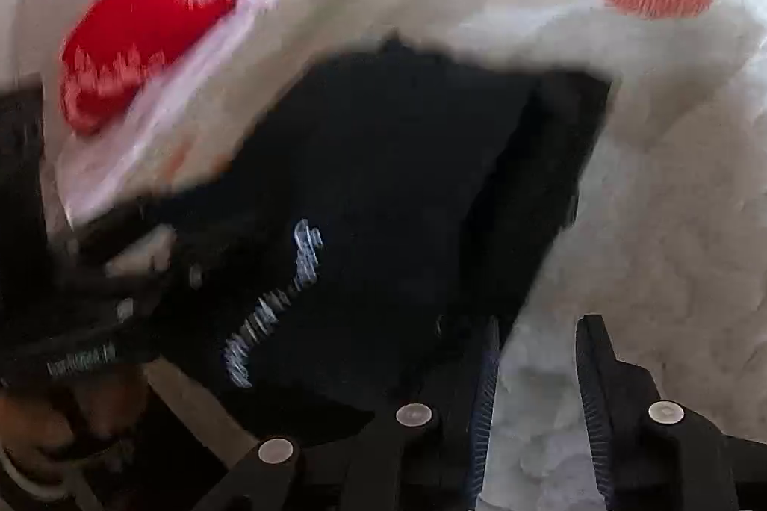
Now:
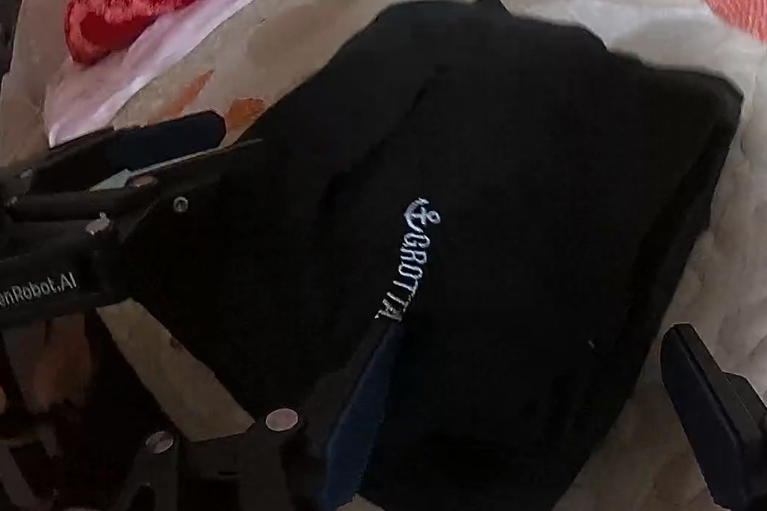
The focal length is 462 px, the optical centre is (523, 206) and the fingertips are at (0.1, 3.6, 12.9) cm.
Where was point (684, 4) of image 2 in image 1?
out of view
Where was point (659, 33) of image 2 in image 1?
[554, 31]
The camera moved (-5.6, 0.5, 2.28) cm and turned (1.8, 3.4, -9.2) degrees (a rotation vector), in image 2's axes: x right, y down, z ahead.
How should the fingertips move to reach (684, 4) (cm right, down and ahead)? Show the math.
Match in image 1: out of view, so can't triangulate
Depth: about 24.4 cm
Right of the camera: about 9.6 cm
Down from the camera: about -12.0 cm
Offset = (right, down, depth) - fingertips = (9.6, -12.0, 24.4) - (0.1, 3.6, 12.9) = (9.5, -15.6, 11.5) cm
Would the fingertips close on that exact spot? no
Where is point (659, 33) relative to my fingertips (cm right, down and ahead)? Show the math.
Match in image 1: (554, 31)
Lens distortion: too large to triangulate
Depth: about 23.0 cm
Right of the camera: about 7.4 cm
Down from the camera: about -9.4 cm
Offset = (right, down, depth) - fingertips = (7.4, -9.4, 23.0) - (0.1, 3.6, 12.9) = (7.3, -13.0, 10.1) cm
Would the fingertips close on that exact spot? no
